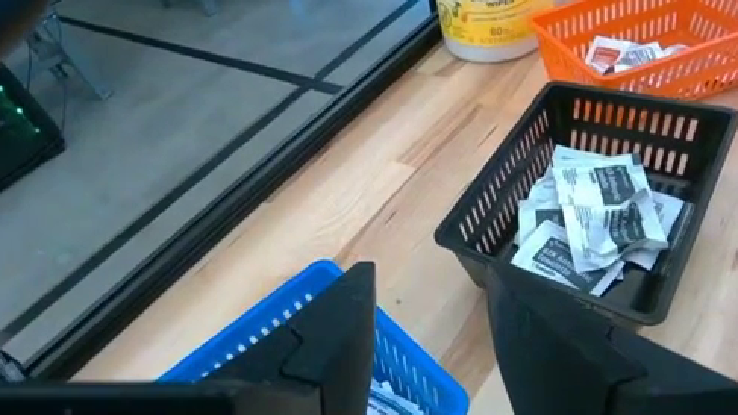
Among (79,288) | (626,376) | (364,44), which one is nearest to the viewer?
(626,376)

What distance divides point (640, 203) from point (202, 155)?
2.102 m

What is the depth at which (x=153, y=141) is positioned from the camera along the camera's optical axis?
93.68 inches

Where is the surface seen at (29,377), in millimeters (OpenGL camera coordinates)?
(-220, -110, -326)

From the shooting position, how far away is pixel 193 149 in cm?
222.5

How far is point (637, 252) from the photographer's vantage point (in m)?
0.272

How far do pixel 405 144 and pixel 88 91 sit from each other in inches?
125.63

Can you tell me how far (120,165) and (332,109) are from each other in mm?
2159

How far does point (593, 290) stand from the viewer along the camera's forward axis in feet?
0.868

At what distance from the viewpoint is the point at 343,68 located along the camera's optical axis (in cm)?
238.8

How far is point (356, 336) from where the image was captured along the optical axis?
0.078 meters

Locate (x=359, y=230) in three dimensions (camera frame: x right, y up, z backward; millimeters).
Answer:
(-6, -17, -358)

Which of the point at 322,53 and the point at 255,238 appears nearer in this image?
the point at 255,238

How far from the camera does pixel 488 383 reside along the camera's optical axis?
0.255 meters

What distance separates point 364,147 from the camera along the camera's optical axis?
0.426 metres

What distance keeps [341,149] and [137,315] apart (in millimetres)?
206

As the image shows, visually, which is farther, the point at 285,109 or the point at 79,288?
the point at 285,109

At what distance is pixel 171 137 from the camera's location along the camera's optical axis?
235.5 cm

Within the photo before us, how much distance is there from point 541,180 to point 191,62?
9.713 ft

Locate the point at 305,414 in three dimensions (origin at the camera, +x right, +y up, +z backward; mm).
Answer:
(-7, -21, -51)

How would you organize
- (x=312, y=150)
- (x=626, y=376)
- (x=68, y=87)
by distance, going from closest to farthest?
(x=626, y=376) → (x=312, y=150) → (x=68, y=87)

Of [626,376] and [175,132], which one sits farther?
[175,132]

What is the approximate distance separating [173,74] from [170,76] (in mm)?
19
